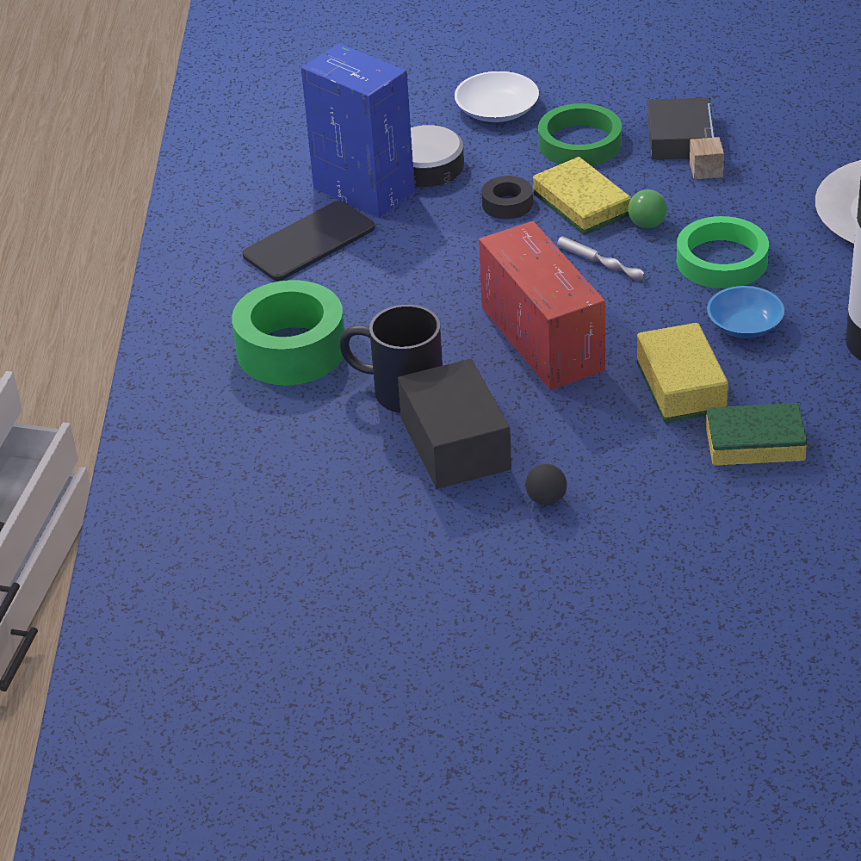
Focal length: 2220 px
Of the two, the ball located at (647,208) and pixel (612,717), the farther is the ball located at (647,208).
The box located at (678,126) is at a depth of 2.56 m.
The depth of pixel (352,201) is 2.52 m.
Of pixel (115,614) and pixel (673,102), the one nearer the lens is pixel (115,614).
